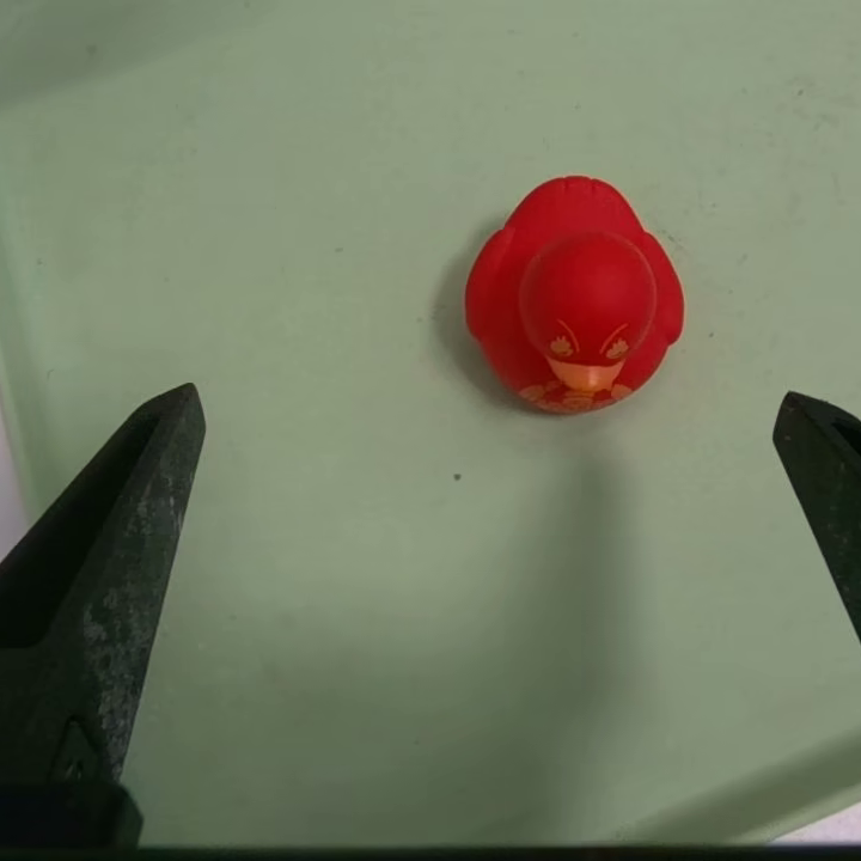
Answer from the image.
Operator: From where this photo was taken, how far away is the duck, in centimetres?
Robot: 14.0
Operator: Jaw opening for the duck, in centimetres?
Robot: 4.5
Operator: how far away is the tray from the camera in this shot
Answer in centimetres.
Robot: 19.3
